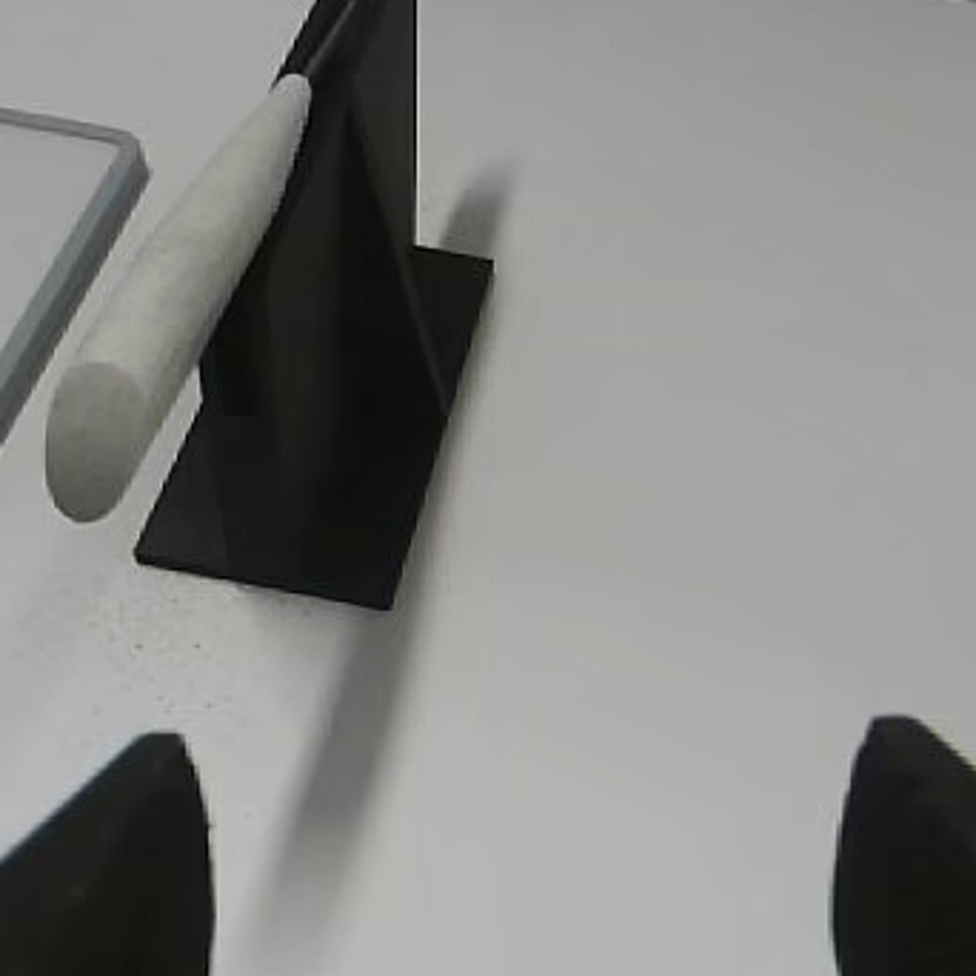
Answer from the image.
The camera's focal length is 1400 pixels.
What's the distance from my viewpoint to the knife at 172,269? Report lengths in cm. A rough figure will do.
Roughly 28 cm from the viewpoint.
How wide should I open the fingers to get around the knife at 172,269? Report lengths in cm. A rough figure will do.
About 2 cm, judging by the image.
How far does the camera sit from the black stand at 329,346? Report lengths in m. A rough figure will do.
I'd say 0.40 m.
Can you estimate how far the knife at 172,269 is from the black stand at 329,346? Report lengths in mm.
Around 116 mm, point to point.
